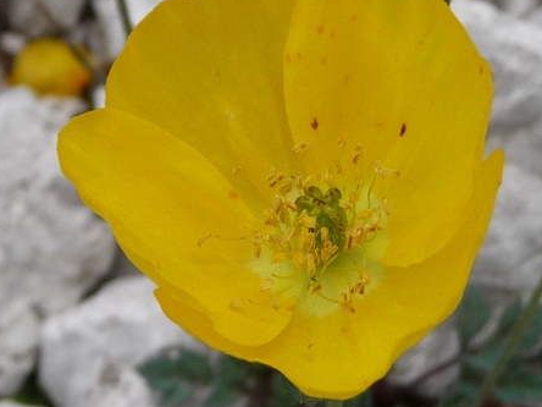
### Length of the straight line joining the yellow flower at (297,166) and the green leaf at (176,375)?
50 millimeters

